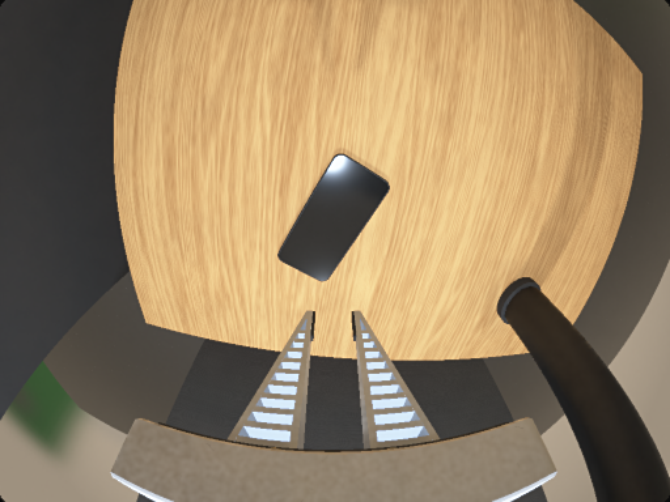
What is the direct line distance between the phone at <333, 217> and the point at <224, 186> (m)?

Approximately 0.138 m.

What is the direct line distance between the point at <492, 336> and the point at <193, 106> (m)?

Approximately 0.599 m.

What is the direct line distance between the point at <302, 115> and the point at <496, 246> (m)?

Approximately 0.314 m.

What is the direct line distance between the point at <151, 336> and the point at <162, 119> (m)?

Approximately 1.774 m.

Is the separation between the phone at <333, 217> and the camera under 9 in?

No.

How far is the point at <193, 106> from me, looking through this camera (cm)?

Approximately 24.2 cm.

